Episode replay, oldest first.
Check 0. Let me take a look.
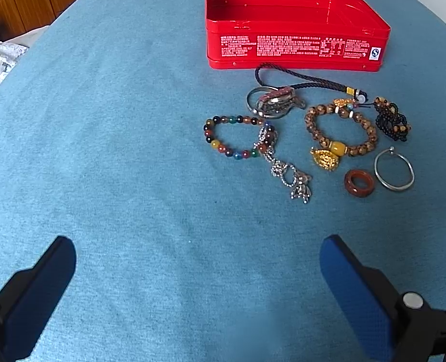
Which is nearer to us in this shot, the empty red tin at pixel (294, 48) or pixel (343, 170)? Between the empty red tin at pixel (294, 48) and pixel (343, 170), the one closer to the camera is pixel (343, 170).
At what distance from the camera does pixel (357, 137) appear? The distance from the camera to pixel (357, 137) comes out to 28.0 cm.
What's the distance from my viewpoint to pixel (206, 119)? Pixel (206, 119) sits 29.6 cm from the camera.
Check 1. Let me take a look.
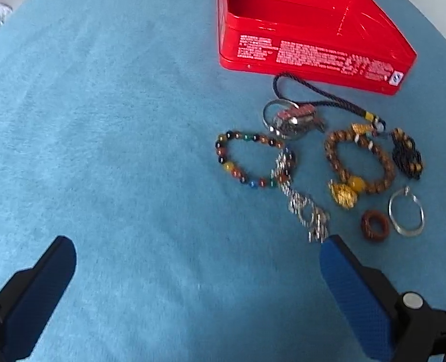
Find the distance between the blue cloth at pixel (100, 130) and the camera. The blue cloth at pixel (100, 130) appears at a camera distance of 24.2 cm.
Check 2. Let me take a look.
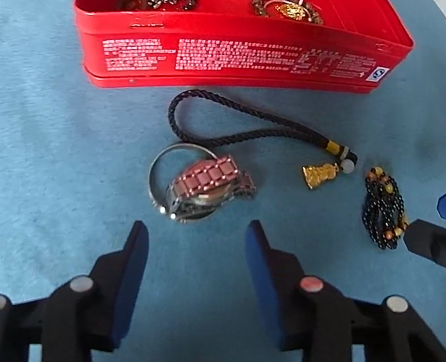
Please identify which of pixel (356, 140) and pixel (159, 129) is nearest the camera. Depth-wise, of pixel (356, 140) and pixel (159, 129), the nearer is pixel (159, 129).
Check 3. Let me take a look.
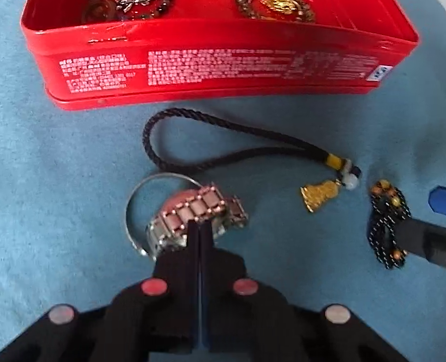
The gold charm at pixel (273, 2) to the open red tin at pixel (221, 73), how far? Measured point to point, the gold charm at pixel (273, 2) and the open red tin at pixel (221, 73) are 12.1 cm apart.
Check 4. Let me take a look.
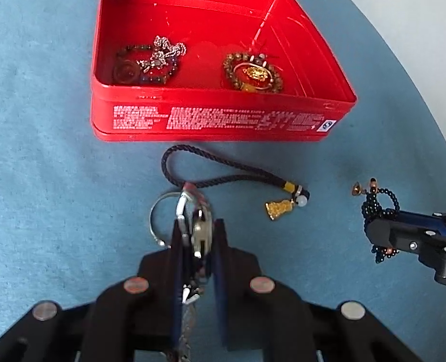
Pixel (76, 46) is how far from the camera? The picture puts pixel (76, 46) at a depth of 26.5 cm.
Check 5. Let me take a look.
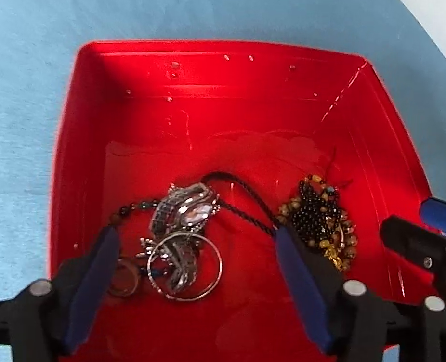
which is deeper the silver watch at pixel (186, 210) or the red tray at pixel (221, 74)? For the silver watch at pixel (186, 210) versus the red tray at pixel (221, 74), the deeper object is the red tray.
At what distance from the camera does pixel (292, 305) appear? The range from the camera to pixel (292, 305) is 19.9 cm.
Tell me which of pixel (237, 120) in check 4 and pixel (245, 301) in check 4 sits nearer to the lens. For pixel (237, 120) in check 4 versus pixel (245, 301) in check 4, closer to the camera is pixel (245, 301) in check 4.
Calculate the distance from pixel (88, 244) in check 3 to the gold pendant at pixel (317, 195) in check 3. The estimated distance from the gold pendant at pixel (317, 195) in check 3 to pixel (88, 244) in check 3 is 13.3 cm.
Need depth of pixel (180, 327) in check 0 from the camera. The camera depth at pixel (180, 327) in check 0 is 18.0 cm.
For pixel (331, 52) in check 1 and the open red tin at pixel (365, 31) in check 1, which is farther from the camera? Of pixel (331, 52) in check 1 and the open red tin at pixel (365, 31) in check 1, the one farther from the camera is the open red tin at pixel (365, 31) in check 1.
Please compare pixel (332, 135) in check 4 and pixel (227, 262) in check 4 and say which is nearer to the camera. Comparing pixel (332, 135) in check 4 with pixel (227, 262) in check 4, the nearer to the camera is pixel (227, 262) in check 4.
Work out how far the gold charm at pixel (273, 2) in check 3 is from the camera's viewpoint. The camera is separated from the gold charm at pixel (273, 2) in check 3 by 21.8 cm.
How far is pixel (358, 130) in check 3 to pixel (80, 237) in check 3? Taking depth into account, pixel (358, 130) in check 3 and pixel (80, 237) in check 3 are 19.6 cm apart.
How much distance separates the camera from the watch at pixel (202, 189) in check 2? The range from the camera to the watch at pixel (202, 189) in check 2 is 15.9 cm.
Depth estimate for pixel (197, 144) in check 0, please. In camera coordinates, pixel (197, 144) in check 0 has a depth of 27.6 cm.
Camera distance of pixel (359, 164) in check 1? As far as I can tell, pixel (359, 164) in check 1 is 26.5 cm from the camera.
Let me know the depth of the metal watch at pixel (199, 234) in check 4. The metal watch at pixel (199, 234) in check 4 appears at a camera distance of 10.3 cm.
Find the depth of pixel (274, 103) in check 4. Pixel (274, 103) in check 4 sits 23.6 cm from the camera.
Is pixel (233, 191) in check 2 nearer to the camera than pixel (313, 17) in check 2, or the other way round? From the camera's viewpoint, the closer of pixel (313, 17) in check 2 and pixel (233, 191) in check 2 is pixel (233, 191) in check 2.
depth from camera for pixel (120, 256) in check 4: As far as I can tell, pixel (120, 256) in check 4 is 19.7 cm from the camera.
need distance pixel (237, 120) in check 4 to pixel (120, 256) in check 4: The distance of pixel (237, 120) in check 4 from pixel (120, 256) in check 4 is about 14.5 cm.
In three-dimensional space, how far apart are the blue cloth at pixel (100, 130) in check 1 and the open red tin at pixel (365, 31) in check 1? Measured in 3D, the distance from the blue cloth at pixel (100, 130) in check 1 to the open red tin at pixel (365, 31) in check 1 is 43.1 cm.
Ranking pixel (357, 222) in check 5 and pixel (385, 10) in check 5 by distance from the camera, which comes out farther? Of the two, pixel (357, 222) in check 5 and pixel (385, 10) in check 5, the farther is pixel (385, 10) in check 5.
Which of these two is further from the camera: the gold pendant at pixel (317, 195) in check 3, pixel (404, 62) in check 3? Looking at the gold pendant at pixel (317, 195) in check 3 and pixel (404, 62) in check 3, the one further back is pixel (404, 62) in check 3.
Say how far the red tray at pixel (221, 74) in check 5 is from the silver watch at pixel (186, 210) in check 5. distance from the red tray at pixel (221, 74) in check 5 to the silver watch at pixel (186, 210) in check 5 is roughly 12.1 cm
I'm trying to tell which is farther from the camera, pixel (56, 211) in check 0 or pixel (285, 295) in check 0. Between pixel (285, 295) in check 0 and pixel (56, 211) in check 0, the one that lies farther from the camera is pixel (56, 211) in check 0.
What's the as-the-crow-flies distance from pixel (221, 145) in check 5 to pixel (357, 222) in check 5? The segment joining pixel (221, 145) in check 5 and pixel (357, 222) in check 5 has a length of 13.5 cm.
